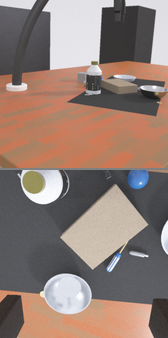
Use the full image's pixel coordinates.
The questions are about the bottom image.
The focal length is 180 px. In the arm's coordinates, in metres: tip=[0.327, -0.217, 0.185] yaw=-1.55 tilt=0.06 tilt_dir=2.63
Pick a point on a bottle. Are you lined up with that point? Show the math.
Bottle: pixel (44, 184)
Going straight down, the gripper lands at: (91, 226)
Offset right in the picture ≈ -0.069 m
Offset up in the picture ≈ 0.079 m
Picture right, in the arm's axes = (cos(yaw), sin(yaw)) = (cos(-1.55), sin(-1.55)) = (0.021, -1.000)
Picture up, in the arm's axes = (-sin(yaw), cos(yaw)) = (1.000, 0.021)
Move = offset right * picture right + offset up * picture up = -0.069 * (0.021, -1.000) + 0.079 * (1.000, 0.021) = (0.078, 0.071) m
Target = tip + move = (0.327, -0.217) + (0.078, 0.071) = (0.405, -0.146) m
Length of the move = sqrt(0.078^2 + 0.071^2) = 0.105 m
Lined up (within 0.02 m)? 0.105 >= 0.02, so no
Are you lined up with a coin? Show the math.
Coin: pixel (41, 294)
Going straight down, the gripper lands at: (91, 226)
Offset right in the picture ≈ -0.131 m
Offset up in the picture ≈ -0.199 m
Picture right, in the arm's axes = (cos(yaw), sin(yaw)) = (cos(-1.55), sin(-1.55)) = (0.021, -1.000)
Picture up, in the arm's axes = (-sin(yaw), cos(yaw)) = (1.000, 0.021)
Move = offset right * picture right + offset up * picture up = -0.131 * (0.021, -1.000) + (-0.199) * (1.000, 0.021) = (-0.202, 0.127) m
Target = tip + move = (0.327, -0.217) + (-0.202, 0.127) = (0.125, -0.090) m
Length of the move = sqrt((-0.202)^2 + 0.127^2) = 0.239 m
Lined up (within 0.02 m)? 0.239 >= 0.02, so no
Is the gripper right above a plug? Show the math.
Plug: pixel (138, 254)
Going straight down, the gripper lands at: (91, 226)
Offset right in the picture ≈ 0.111 m
Offset up in the picture ≈ -0.068 m
Picture right, in the arm's axes = (cos(yaw), sin(yaw)) = (cos(-1.55), sin(-1.55)) = (0.021, -1.000)
Picture up, in the arm's axes = (-sin(yaw), cos(yaw)) = (1.000, 0.021)
Move = offset right * picture right + offset up * picture up = 0.111 * (0.021, -1.000) + (-0.068) * (1.000, 0.021) = (-0.066, -0.112) m
Target = tip + move = (0.327, -0.217) + (-0.066, -0.112) = (0.261, -0.329) m
Length of the move = sqrt((-0.066)^2 + (-0.112)^2) = 0.130 m
Lined up (within 0.02 m)? 0.130 >= 0.02, so no
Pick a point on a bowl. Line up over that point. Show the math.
Bowl: pixel (67, 293)
Going straight down, the gripper lands at: (91, 226)
Offset right in the picture ≈ -0.060 m
Offset up in the picture ≈ -0.193 m
Picture right, in the arm's axes = (cos(yaw), sin(yaw)) = (cos(-1.55), sin(-1.55)) = (0.021, -1.000)
Picture up, in the arm's axes = (-sin(yaw), cos(yaw)) = (1.000, 0.021)
Move = offset right * picture right + offset up * picture up = -0.060 * (0.021, -1.000) + (-0.193) * (1.000, 0.021) = (-0.194, 0.056) m
Target = tip + move = (0.327, -0.217) + (-0.194, 0.056) = (0.133, -0.161) m
Length of the move = sqrt((-0.194)^2 + 0.056^2) = 0.202 m
Lined up already (within 0.02 m)? 0.202 >= 0.02, so no
